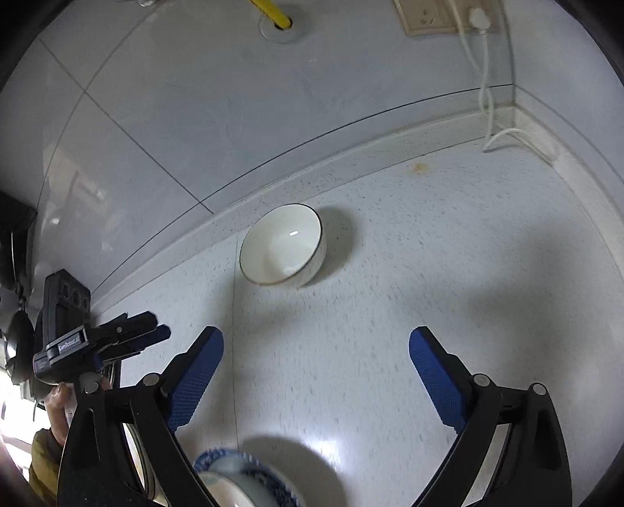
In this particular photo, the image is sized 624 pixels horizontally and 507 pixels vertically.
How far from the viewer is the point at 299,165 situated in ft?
1.237

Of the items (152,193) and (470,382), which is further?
(152,193)

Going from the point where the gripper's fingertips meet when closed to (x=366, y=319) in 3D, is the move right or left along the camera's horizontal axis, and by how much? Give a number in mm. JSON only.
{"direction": "right", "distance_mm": 56}

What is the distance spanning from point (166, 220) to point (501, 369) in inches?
22.84

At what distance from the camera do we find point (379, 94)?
0.288m

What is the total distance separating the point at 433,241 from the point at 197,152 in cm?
36.6

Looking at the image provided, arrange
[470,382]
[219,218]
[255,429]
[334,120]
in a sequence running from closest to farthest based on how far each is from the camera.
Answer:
[470,382]
[255,429]
[334,120]
[219,218]

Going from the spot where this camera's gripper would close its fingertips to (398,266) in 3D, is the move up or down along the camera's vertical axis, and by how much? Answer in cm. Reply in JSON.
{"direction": "up", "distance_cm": 3.1}

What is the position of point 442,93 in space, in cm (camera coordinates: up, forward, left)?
(27.8, 27.6, -21.4)

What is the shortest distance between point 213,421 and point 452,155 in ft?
1.776

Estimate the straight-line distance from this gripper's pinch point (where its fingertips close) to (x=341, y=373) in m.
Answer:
0.130

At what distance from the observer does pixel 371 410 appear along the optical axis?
0.639 feet

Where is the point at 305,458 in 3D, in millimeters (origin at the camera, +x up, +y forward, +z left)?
(-211, 191, 8)

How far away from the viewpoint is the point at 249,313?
1.046 feet

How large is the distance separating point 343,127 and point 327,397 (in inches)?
14.51

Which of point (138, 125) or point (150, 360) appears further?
point (150, 360)

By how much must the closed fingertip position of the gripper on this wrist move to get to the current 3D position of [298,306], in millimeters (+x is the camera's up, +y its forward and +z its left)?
(-18, 161, 18)

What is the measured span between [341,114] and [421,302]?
289 millimetres

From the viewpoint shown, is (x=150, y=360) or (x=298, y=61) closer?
(x=298, y=61)

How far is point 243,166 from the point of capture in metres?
0.363

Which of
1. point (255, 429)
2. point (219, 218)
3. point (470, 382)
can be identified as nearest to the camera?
point (470, 382)

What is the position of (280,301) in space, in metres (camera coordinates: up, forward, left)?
(-0.051, 0.306, 0.042)

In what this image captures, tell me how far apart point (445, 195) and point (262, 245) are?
0.280m

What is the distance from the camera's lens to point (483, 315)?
19.2cm

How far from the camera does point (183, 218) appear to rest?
1.389 ft

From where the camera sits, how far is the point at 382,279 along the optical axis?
261mm

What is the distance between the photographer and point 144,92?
0.682 feet
